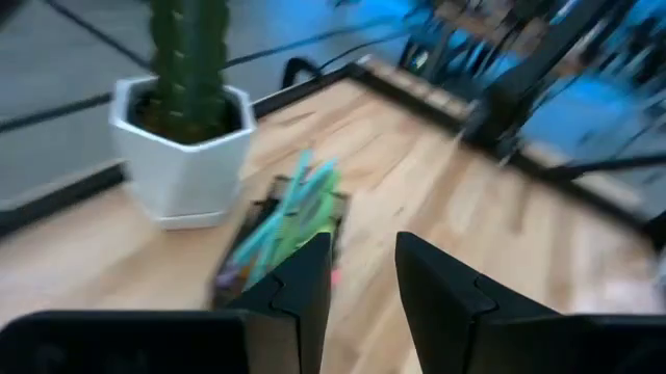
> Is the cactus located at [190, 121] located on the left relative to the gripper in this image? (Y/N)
Y.
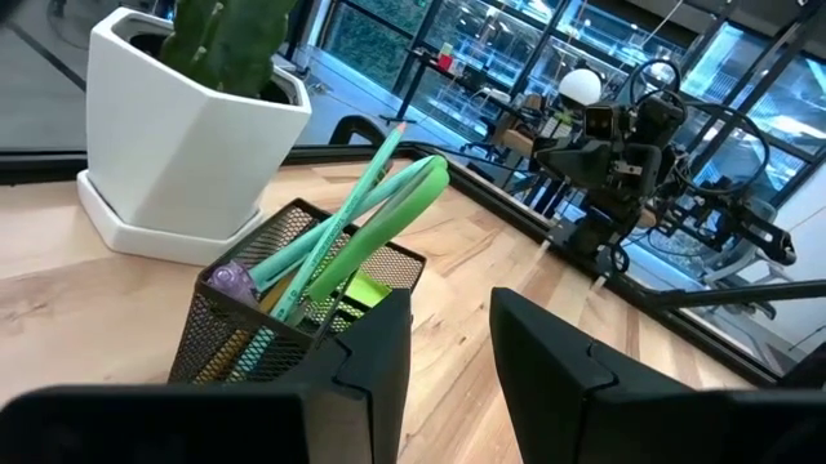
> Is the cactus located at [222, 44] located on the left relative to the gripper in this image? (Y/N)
Y.
